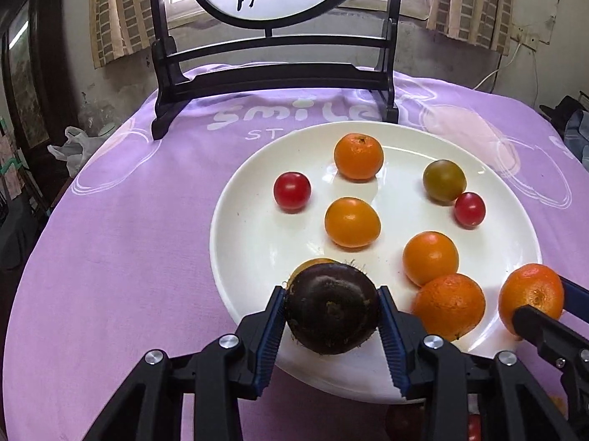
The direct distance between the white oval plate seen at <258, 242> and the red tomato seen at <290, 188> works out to 1.9 in.
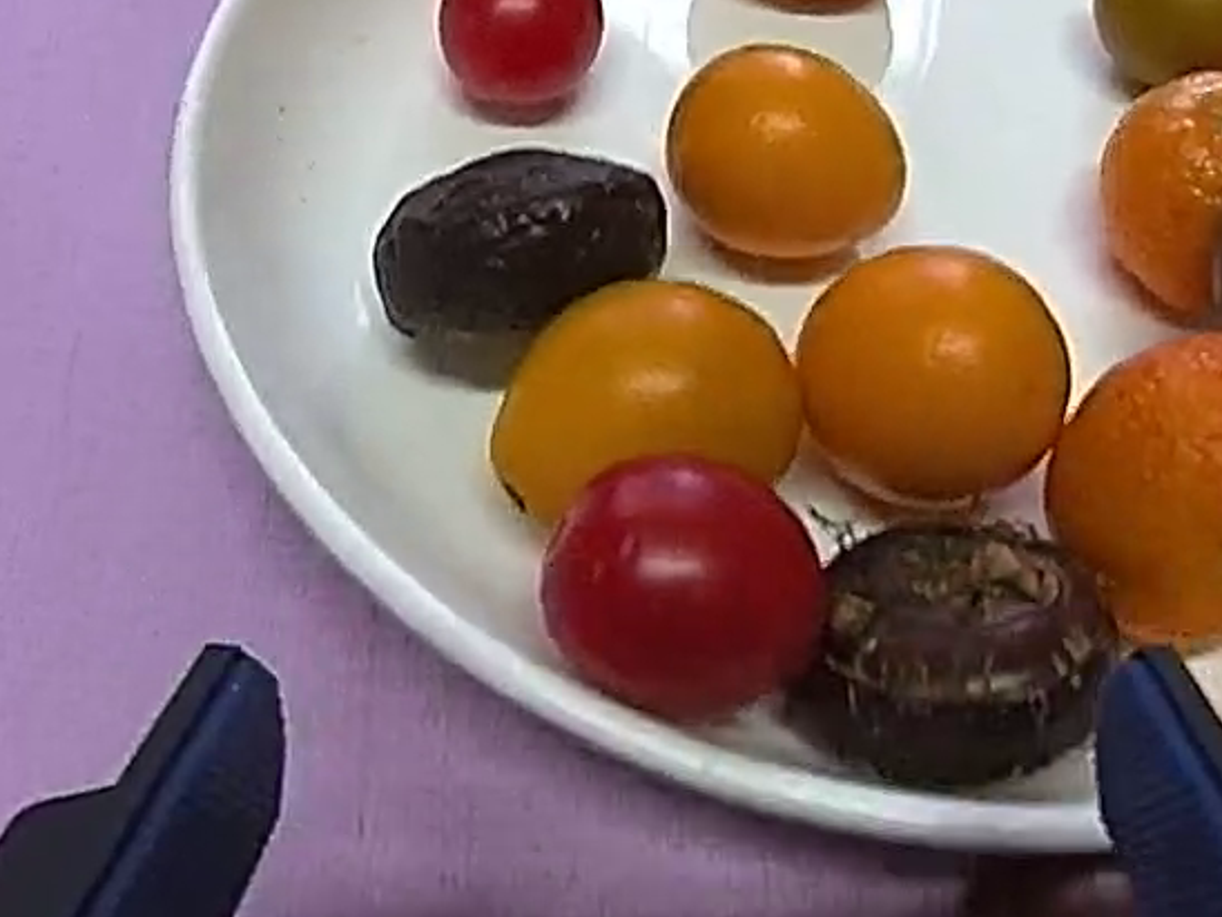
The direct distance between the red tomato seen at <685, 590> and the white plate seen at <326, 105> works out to 5.1 in.
